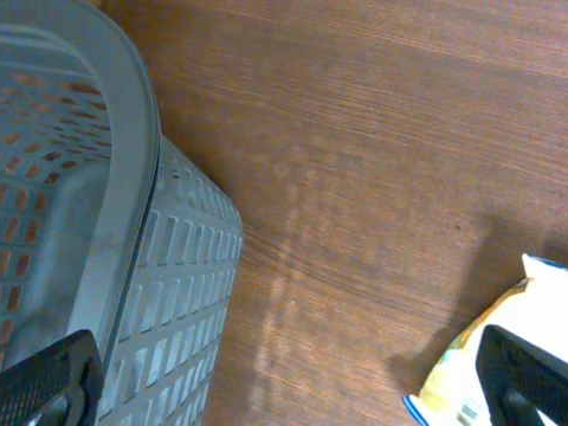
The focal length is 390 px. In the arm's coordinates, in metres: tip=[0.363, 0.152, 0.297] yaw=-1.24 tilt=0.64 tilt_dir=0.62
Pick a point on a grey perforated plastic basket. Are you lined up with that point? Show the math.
Grey perforated plastic basket: pixel (49, 169)
Going straight down, the gripper lands at: (352, 293)
Error right in the picture ≈ -0.324 m
Error up in the picture ≈ 0.129 m
Picture right, in the arm's axes = (cos(yaw), sin(yaw)) = (cos(-1.24), sin(-1.24)) = (0.325, -0.946)
Picture up, in the arm's axes = (-sin(yaw), cos(yaw)) = (0.946, 0.325)
Move = error right · picture right + error up · picture up = -0.324 · (0.325, -0.946) + 0.129 · (0.946, 0.325) = (0.017, 0.348) m
Goal = tip + move = (0.363, 0.152) + (0.017, 0.348) = (0.380, 0.500) m
Distance to move = √(0.017² + 0.348²) = 0.348 m
Lined up (within 0.02 m)? 0.348 ≥ 0.02, so no
